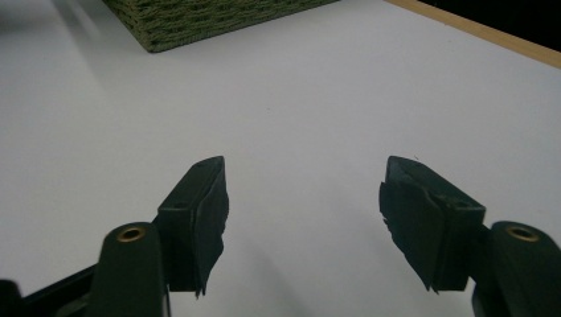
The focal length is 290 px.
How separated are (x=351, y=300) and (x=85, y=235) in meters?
0.152

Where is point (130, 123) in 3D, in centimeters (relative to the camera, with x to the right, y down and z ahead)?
(-12.0, -2.8, 22.9)

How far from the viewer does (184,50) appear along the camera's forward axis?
30.9cm

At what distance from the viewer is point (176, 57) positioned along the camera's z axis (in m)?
0.299

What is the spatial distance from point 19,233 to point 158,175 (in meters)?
0.081

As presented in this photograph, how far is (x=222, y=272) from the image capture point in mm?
153

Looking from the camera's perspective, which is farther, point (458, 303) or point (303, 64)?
point (303, 64)

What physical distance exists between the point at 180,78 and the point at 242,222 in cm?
16.8

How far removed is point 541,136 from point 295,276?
0.752ft

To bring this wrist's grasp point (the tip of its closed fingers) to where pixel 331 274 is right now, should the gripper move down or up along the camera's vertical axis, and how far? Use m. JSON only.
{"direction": "down", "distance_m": 0.055}

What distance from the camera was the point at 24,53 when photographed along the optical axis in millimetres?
297

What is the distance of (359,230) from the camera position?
0.559 feet

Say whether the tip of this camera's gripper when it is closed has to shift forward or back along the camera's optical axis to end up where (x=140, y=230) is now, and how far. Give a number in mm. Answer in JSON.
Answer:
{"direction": "back", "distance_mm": 45}

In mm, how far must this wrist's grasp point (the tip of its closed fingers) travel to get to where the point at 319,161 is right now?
96

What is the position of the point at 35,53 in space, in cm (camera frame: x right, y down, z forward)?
(-25.6, -11.0, 29.8)

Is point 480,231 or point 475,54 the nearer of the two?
point 480,231

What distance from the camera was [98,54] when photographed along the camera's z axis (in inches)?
11.79

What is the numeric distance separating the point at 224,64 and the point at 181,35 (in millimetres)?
64

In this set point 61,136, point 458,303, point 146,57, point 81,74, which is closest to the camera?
point 458,303

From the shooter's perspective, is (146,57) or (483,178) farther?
(146,57)

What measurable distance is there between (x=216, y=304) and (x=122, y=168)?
0.116 meters

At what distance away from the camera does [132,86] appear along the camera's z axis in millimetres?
263

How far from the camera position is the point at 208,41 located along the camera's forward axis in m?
0.323

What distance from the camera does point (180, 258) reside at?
6.9 centimetres

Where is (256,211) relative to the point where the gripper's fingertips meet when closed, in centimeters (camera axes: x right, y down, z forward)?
(-2.4, 2.7, 6.5)

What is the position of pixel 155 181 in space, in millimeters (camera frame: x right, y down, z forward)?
(-83, 16, 191)

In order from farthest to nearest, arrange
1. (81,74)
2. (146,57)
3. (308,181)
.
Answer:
(146,57) → (81,74) → (308,181)
